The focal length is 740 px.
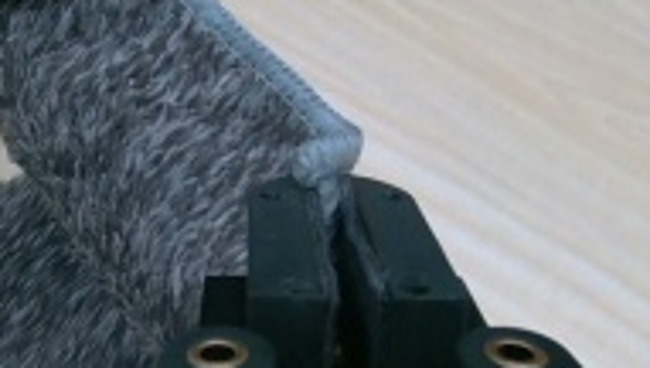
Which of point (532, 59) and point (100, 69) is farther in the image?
point (532, 59)

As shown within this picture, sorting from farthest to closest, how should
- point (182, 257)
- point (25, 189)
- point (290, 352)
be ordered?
1. point (25, 189)
2. point (182, 257)
3. point (290, 352)

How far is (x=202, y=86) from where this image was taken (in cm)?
11.5

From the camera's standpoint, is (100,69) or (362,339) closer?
(362,339)

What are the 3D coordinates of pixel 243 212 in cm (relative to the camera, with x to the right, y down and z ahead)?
(-1.2, 0.4, 10.5)

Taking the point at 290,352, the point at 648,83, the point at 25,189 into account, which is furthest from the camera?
the point at 648,83

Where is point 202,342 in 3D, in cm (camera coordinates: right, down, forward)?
(-1.2, 1.5, 6.9)

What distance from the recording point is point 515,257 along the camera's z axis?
0.236 m

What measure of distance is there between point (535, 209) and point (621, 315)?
0.042 meters

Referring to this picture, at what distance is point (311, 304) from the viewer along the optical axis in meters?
0.075

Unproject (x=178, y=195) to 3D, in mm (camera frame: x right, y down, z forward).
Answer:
(-23, 2, 112)

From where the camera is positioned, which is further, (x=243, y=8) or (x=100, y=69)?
(x=243, y=8)

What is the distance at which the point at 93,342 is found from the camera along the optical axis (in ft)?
0.622

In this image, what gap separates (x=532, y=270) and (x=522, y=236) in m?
0.013

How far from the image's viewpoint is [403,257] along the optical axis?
84 mm

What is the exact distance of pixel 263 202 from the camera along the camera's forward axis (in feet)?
0.312

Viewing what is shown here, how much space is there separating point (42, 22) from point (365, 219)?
3.40 inches

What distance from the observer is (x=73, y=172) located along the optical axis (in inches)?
5.23

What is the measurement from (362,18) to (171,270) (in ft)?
0.708

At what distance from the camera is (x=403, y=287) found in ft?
0.255

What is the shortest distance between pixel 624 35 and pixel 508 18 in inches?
1.86

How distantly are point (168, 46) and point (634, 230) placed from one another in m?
0.183

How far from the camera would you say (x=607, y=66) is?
30.1 cm
